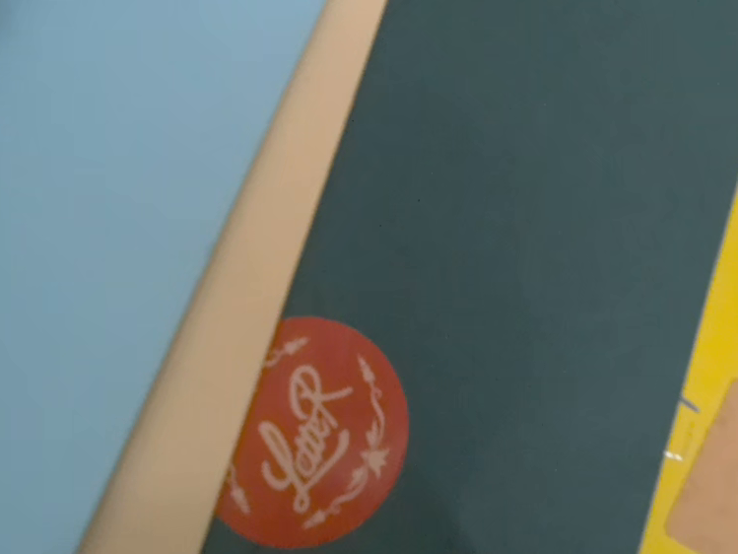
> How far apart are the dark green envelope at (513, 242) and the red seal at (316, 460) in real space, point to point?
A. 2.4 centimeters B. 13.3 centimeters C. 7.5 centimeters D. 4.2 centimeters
D. 4.2 centimeters
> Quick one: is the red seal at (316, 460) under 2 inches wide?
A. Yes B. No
A. Yes
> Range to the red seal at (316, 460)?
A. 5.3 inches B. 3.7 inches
B. 3.7 inches
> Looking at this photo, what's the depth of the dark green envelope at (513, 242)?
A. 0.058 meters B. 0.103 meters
B. 0.103 meters
